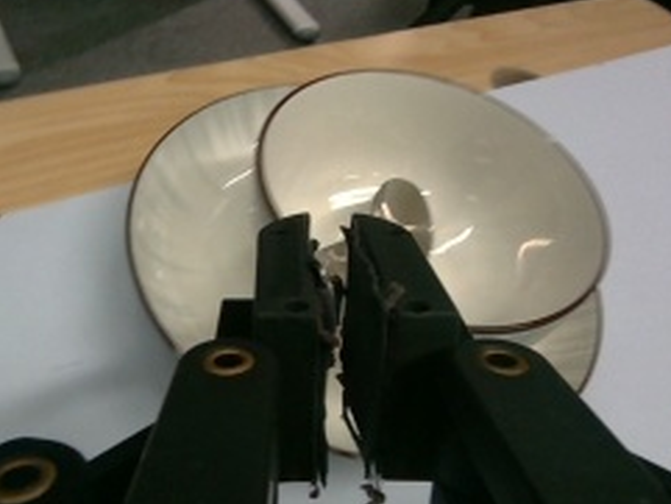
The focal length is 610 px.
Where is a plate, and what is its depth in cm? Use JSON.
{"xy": [374, 126], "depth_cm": 22.5}
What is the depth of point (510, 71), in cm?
42.7
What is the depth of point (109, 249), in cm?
24.2
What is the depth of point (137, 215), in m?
0.215
